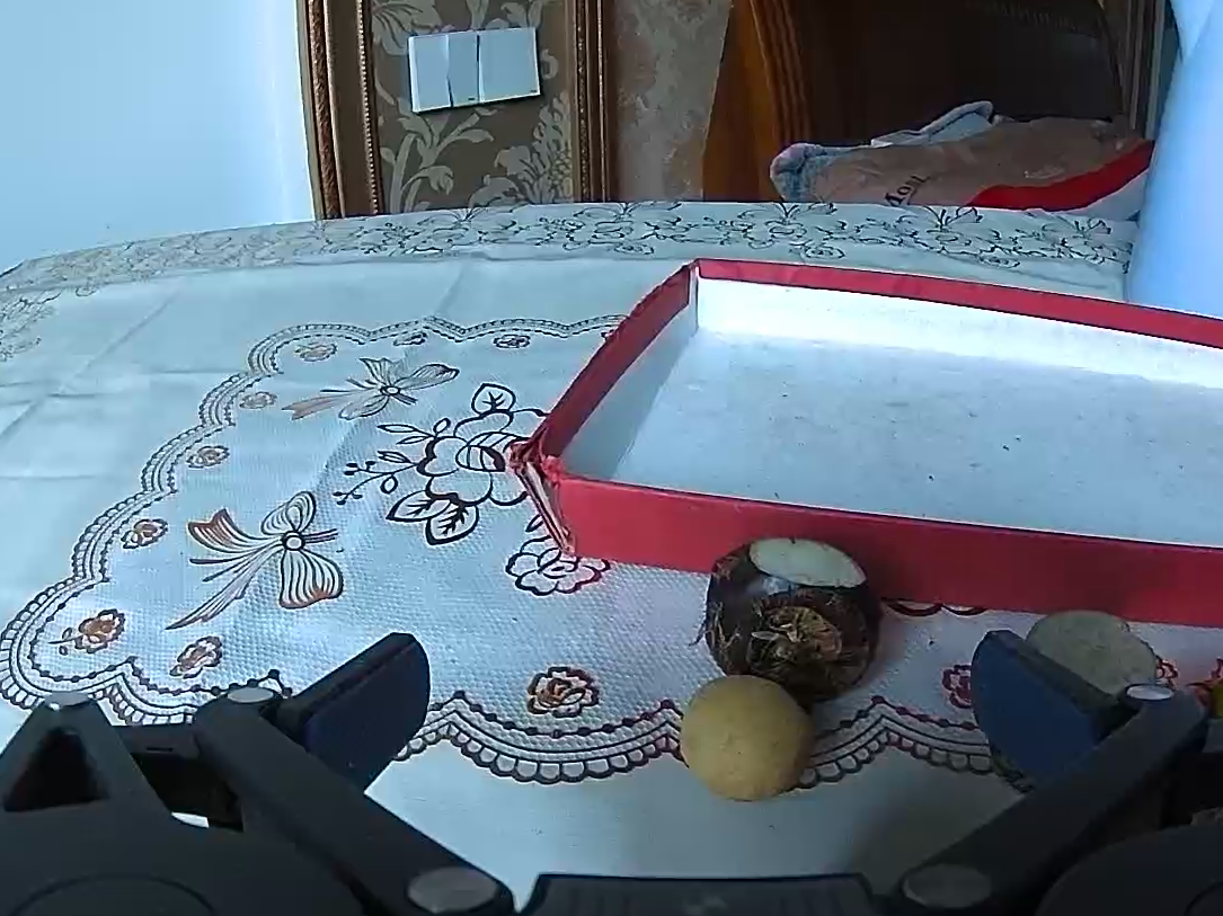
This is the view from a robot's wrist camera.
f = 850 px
Q1. teleop here, will the small tan round fruit at (744, 734) fit between the pads at 70 mm open? Yes or no?
A1. yes

Q2. I want the one farther from the camera, the red-rimmed shallow cardboard tray at (1001, 448) or the small tan round fruit at (744, 734). Use a full sentence.
A2. When the red-rimmed shallow cardboard tray at (1001, 448) and the small tan round fruit at (744, 734) are compared by camera distance, the farther is the red-rimmed shallow cardboard tray.

Q3. How far apart are the small tan round fruit at (744, 734) and the red-rimmed shallow cardboard tray at (1001, 448) in real space, point to point? Roughly is fine. Use a full sentence.
A3. The segment joining the small tan round fruit at (744, 734) and the red-rimmed shallow cardboard tray at (1001, 448) has a length of 185 mm.

